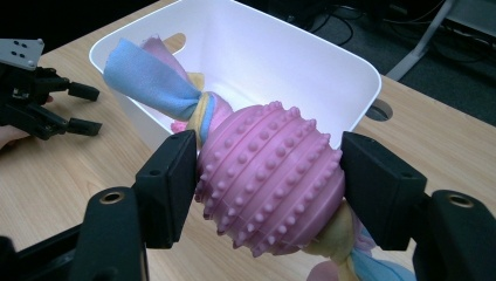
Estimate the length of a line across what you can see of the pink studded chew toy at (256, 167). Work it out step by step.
Real size ≈ 4.9 cm
Opposite edges: (204, 205), (315, 125)
Apparent size = √((315 - 204)² + (205 - 125)²) = 137 px
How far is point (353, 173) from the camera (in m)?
0.09
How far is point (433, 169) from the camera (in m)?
0.35
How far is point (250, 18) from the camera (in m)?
0.31
